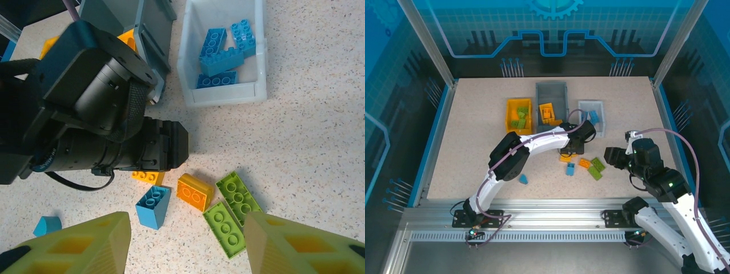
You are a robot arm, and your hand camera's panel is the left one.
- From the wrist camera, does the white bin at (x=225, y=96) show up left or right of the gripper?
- Right
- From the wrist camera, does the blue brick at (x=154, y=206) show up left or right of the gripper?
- Left
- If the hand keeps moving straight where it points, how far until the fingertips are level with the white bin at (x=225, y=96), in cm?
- 25 cm
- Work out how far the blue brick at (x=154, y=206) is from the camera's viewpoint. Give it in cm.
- 32 cm
